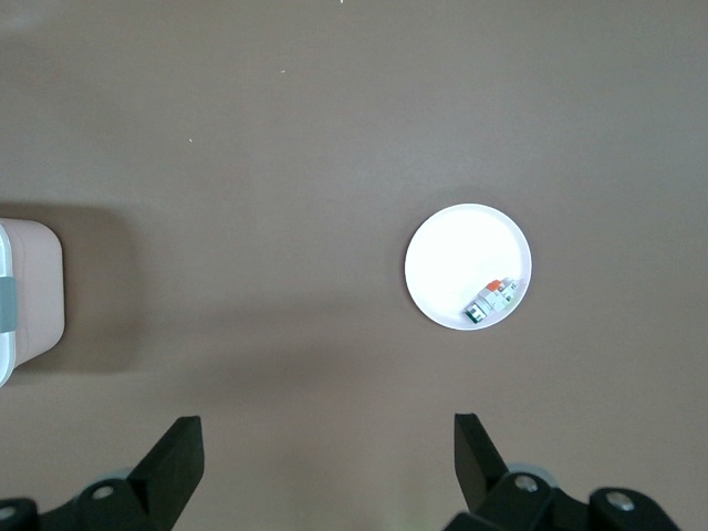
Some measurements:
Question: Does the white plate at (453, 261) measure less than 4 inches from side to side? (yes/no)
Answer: no

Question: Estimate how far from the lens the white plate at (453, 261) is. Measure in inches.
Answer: 25.0 inches.

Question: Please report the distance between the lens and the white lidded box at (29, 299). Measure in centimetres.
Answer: 54.4 centimetres from the camera.

